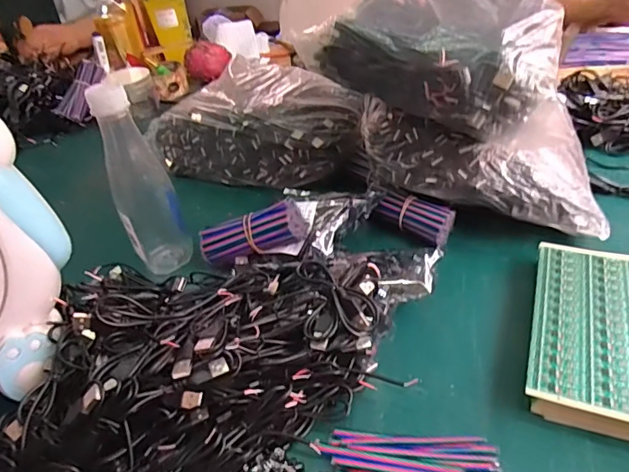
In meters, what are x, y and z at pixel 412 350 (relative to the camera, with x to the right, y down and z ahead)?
(0.081, 0.094, 0.394)

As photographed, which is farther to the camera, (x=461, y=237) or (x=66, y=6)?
(x=66, y=6)

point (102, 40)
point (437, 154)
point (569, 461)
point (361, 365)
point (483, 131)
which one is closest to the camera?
point (569, 461)

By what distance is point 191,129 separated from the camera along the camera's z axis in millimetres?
618

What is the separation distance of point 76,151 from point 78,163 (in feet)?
0.082

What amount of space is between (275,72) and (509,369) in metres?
0.496

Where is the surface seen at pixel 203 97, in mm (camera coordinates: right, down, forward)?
(-150, -186, 644)

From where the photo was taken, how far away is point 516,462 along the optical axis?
31.2 centimetres

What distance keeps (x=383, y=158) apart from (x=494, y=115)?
0.393 ft

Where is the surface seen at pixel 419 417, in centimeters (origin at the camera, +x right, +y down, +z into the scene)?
(7.7, 13.2, 34.9)

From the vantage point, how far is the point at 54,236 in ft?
1.198

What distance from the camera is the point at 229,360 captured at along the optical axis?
0.350 meters

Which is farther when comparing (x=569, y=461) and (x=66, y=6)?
(x=66, y=6)

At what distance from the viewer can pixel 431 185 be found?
47.3 centimetres

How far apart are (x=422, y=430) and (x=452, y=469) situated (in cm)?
3.5

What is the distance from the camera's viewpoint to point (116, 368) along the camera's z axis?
1.126 feet

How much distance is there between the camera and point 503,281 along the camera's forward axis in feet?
1.443

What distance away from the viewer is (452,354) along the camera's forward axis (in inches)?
15.31

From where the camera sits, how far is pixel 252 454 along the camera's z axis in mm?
328

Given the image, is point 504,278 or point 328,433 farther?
point 504,278

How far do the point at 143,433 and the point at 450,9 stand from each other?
41.3 cm

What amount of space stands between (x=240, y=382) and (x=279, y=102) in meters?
0.354

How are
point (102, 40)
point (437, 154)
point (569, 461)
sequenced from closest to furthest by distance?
point (569, 461)
point (437, 154)
point (102, 40)
